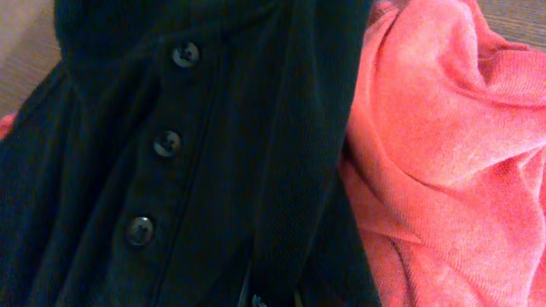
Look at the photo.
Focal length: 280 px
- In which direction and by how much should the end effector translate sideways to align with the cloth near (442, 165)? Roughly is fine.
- 2 in right.
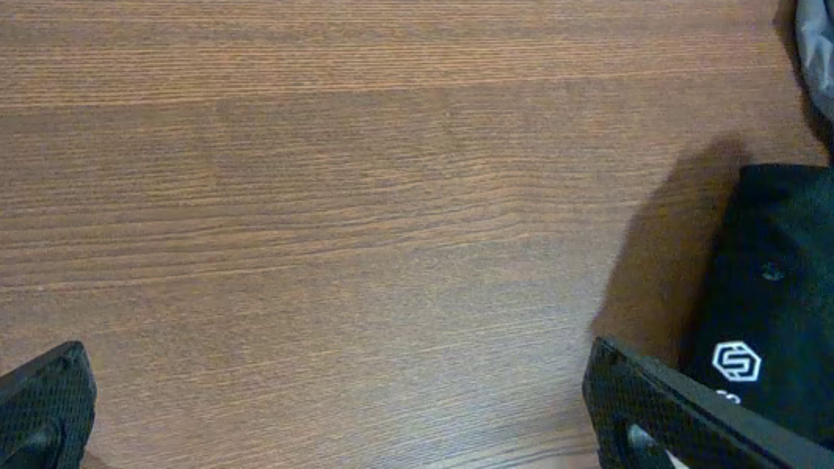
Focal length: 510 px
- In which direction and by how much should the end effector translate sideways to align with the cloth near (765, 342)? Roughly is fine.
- 10 in right.
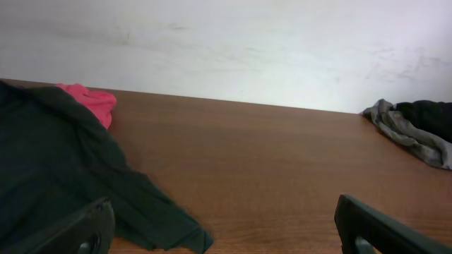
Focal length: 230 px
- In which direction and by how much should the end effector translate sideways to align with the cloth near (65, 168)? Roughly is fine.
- 8 in left.
